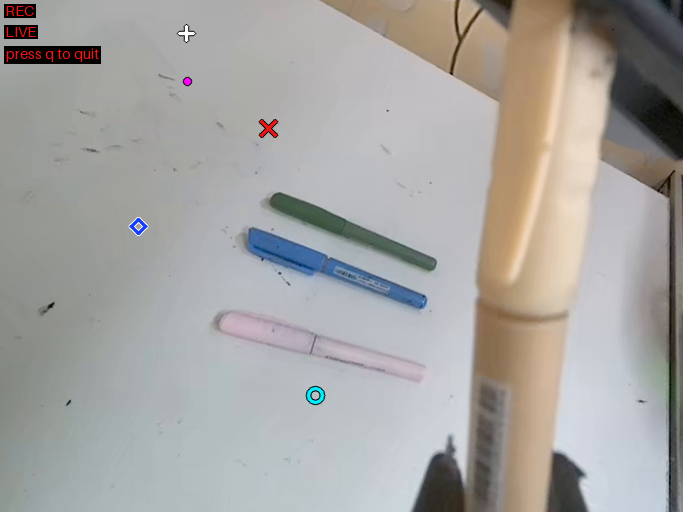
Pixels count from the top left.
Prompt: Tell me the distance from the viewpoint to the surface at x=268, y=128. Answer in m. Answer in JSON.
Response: {"answer_m": 0.516}

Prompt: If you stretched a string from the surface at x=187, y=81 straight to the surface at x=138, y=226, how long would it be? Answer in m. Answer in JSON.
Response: {"answer_m": 0.154}

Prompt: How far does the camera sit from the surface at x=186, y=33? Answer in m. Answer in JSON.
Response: {"answer_m": 0.567}

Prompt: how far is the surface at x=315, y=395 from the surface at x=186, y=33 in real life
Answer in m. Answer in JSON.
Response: {"answer_m": 0.360}

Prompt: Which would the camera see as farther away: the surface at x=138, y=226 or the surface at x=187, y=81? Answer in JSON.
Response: {"answer": "surface at x=187, y=81"}

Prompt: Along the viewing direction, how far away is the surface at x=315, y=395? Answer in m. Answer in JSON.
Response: {"answer_m": 0.386}

